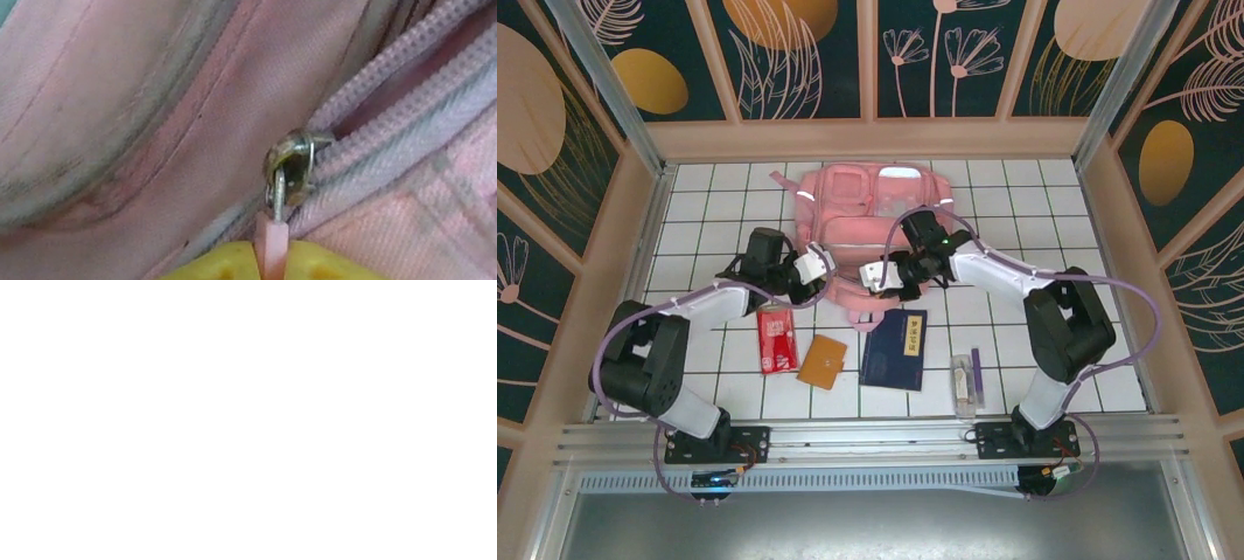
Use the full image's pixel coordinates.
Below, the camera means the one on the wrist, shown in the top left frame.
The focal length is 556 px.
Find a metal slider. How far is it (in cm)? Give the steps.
Pixel: (293, 159)
Edges: (270, 209), (309, 131)
Size in pixels = √((309 - 270)² + (209 - 131)²) = 87 px
True size ≈ 1.4 cm
Depth = focal length · true size / size in pixels = 556 · 1.4 / 87 = 8.9 cm
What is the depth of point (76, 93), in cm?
13.5
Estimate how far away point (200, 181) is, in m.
0.12
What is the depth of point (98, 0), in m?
0.14
